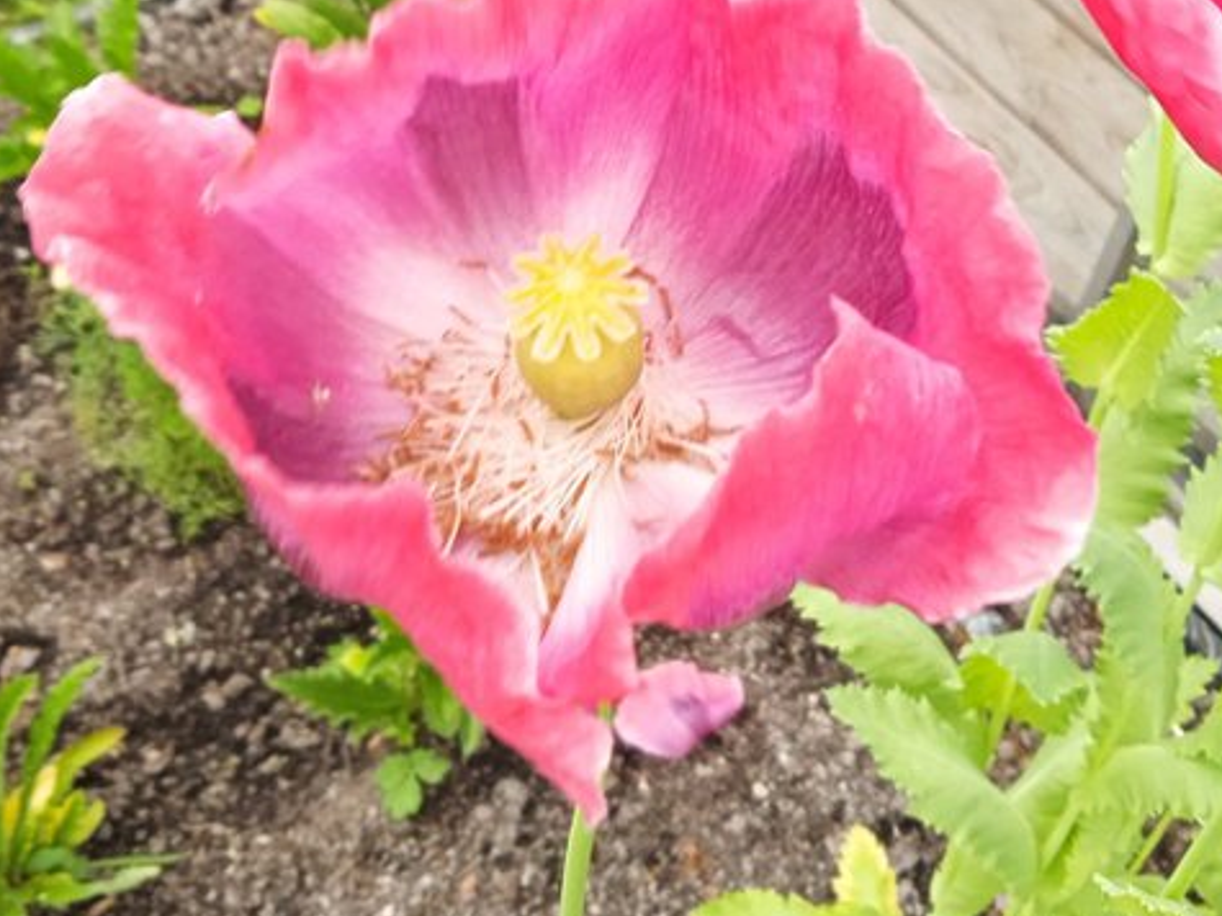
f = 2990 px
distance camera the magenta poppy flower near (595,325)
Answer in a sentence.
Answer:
The depth is 0.321 m.
